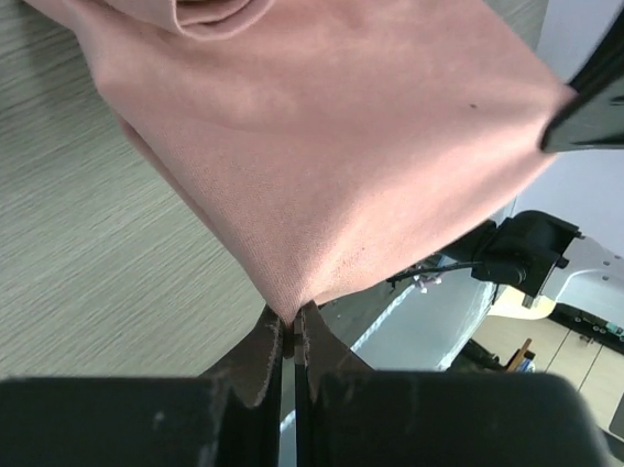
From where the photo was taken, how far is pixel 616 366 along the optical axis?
11.321 feet

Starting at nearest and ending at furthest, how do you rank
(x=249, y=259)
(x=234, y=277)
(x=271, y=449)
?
1. (x=271, y=449)
2. (x=249, y=259)
3. (x=234, y=277)

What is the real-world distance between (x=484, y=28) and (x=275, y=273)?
7.12 inches

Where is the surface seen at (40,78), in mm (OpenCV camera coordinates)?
(-109, -62, 171)

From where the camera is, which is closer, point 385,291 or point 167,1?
point 167,1

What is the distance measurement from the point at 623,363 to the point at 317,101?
4.266 metres

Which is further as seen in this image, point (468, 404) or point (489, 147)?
point (489, 147)

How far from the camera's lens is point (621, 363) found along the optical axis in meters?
3.466

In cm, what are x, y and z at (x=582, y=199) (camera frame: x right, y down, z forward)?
(45.6, -5.7, 73.5)

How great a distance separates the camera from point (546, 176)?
2.468 ft

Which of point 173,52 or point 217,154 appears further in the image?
point 173,52

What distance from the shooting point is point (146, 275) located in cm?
24.9

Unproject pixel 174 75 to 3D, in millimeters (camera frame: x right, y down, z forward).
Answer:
(-51, -58, 159)

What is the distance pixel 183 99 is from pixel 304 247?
7.2 cm

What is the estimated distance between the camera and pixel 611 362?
348.9 cm

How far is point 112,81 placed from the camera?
0.148 meters

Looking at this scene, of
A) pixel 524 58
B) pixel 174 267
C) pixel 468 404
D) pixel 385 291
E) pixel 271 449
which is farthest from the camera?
pixel 385 291

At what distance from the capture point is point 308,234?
0.436 ft

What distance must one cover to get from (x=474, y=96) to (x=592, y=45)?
528 mm

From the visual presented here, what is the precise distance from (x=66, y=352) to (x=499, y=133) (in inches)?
9.70

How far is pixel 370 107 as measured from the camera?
0.184 meters

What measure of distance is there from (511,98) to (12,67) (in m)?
0.215

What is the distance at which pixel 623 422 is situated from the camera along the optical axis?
3.881ft
